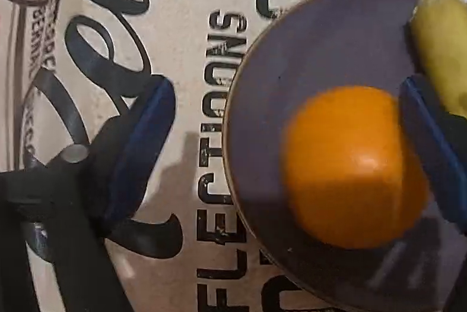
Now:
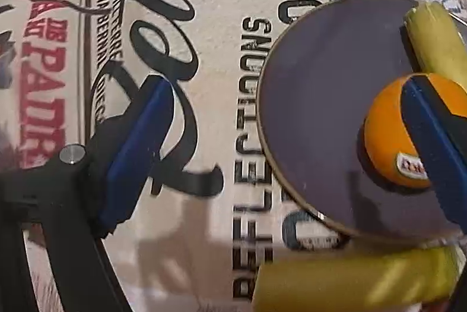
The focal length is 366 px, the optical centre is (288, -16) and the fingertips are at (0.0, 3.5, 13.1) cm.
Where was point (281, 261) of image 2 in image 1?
out of view
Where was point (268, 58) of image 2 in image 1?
[242, 67]
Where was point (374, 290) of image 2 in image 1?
out of view
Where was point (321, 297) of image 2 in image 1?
out of view
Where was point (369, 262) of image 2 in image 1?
out of view
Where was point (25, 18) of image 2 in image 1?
out of view
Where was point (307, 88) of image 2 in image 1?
[293, 110]
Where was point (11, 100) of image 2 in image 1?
out of view
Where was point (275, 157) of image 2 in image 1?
[246, 205]
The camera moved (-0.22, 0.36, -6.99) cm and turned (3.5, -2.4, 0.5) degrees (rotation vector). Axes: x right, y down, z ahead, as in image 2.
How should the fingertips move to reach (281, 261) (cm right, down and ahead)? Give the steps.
Match in image 1: out of view, so can't triangulate
Estimated depth ≈ 15.3 cm
Right of the camera ≈ -0.4 cm
Down from the camera ≈ 14.7 cm
From the fingertips = (right, down, depth) - fingertips = (-0.4, 14.7, 15.3) - (0.0, 3.5, 13.1) = (-0.4, 11.2, 2.2) cm
Between the fingers? no
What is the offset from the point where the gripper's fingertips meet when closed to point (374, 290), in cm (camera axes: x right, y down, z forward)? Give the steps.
Match in image 1: out of view, so can't triangulate
Estimated depth ≈ 13.0 cm
Right of the camera ≈ 4.3 cm
Down from the camera ≈ 15.2 cm
From the fingertips = (right, down, depth) - fingertips = (4.3, 15.2, 13.0) - (0.0, 3.5, 13.1) = (4.3, 11.7, -0.1) cm
Between the fingers? no
